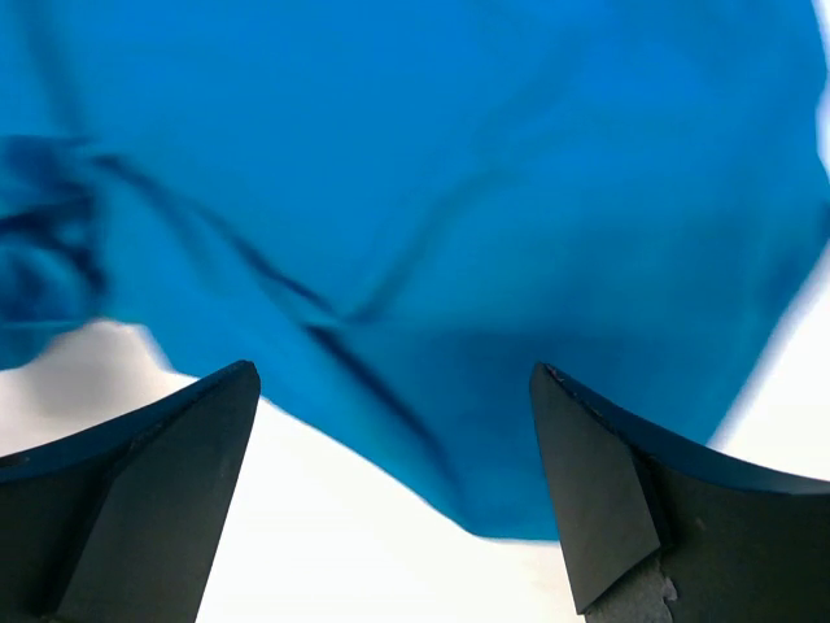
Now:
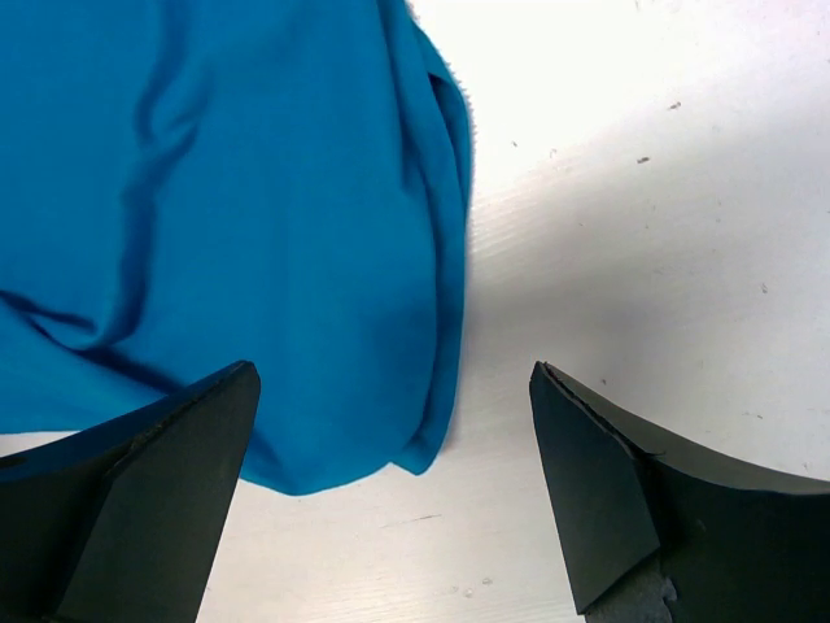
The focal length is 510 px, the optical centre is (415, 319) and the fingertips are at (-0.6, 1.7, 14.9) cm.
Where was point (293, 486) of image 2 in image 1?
[473, 522]
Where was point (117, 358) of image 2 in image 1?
[341, 344]
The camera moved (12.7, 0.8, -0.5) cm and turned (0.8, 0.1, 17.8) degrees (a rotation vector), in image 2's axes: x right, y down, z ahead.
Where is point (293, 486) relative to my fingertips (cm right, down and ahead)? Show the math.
Same point in image 1: (473, 522)
Lens distortion: small
Corrected for the turn = (473, 522) rotated by (-0.8, -0.1, -17.8) degrees = (533, 503)
Disparity in x = 533 − 293 = 240 px
Pixels from centre = 533 − 415 = 118 px
Depth = (focal length × move right − pixels from centre × move ahead) ÷ disparity = (510 × 12.7 − 118 × (-0.5)) ÷ 240 = (6477 − (-59)) ÷ 240 = 6536 ÷ 240 = 27.2 cm
Right of the camera = (x − centre x) × depth ÷ focal length = (293 − 415) × 27.2 ÷ 510 = -6.5 cm
Down from the camera = (y − centre y) × depth ÷ focal length = (486 − 319) × 27.2 ÷ 510 = 8.9 cm
From the fingertips = (right, down, depth) − fingertips = (-6.5, 8.9, 27.2) − (-0.6, 1.7, 14.9) = (-5.9, 7.2, 12.3) cm
Is that point where the fingertips would close? no
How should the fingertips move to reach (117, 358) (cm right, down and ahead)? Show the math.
Same point in image 1: (341, 344)
Lens distortion: small
Corrected for the turn = (341, 344) rotated by (-0.8, -0.1, -17.8) degrees = (352, 373)
Disparity in x = 352 − 117 = 235 px
Pixels from centre = 352 − 415 = -63 px
Depth = (focal length × move right − pixels from centre × move ahead) ÷ disparity = (510 × 12.7 − (-63) × (-0.5)) ÷ 235 = (6477 − 31.5) ÷ 235 = 6445.5 ÷ 235 = 27.4 cm
Right of the camera ≈ -16.2 cm
Down from the camera ≈ 2.1 cm
From the fingertips = (right, down, depth) − fingertips = (-16.2, 2.1, 27.4) − (-0.6, 1.7, 14.9) = (-15.6, 0.4, 12.5) cm
Is that point where the fingertips would close? no
